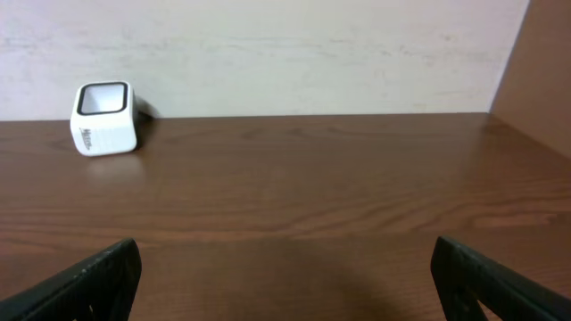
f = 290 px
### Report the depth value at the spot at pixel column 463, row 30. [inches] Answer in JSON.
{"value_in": 22.2}

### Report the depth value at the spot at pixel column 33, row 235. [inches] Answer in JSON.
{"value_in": 12.4}

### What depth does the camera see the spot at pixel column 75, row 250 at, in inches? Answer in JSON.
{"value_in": 11.8}

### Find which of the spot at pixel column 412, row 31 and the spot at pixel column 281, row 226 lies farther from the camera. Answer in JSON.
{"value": "spot at pixel column 412, row 31"}

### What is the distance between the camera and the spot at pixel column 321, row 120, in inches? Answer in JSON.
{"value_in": 23.7}

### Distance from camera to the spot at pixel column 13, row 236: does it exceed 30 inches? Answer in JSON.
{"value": false}

